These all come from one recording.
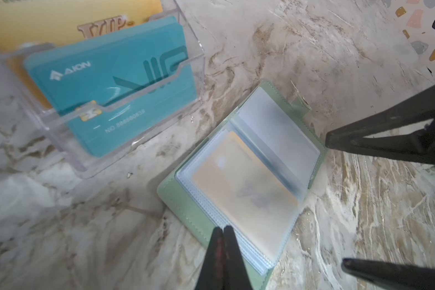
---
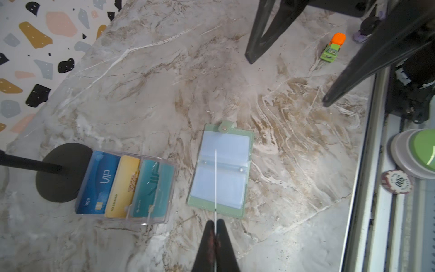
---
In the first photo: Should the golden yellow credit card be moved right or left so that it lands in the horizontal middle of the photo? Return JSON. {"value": "right"}
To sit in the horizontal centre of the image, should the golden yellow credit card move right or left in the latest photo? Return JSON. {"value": "right"}
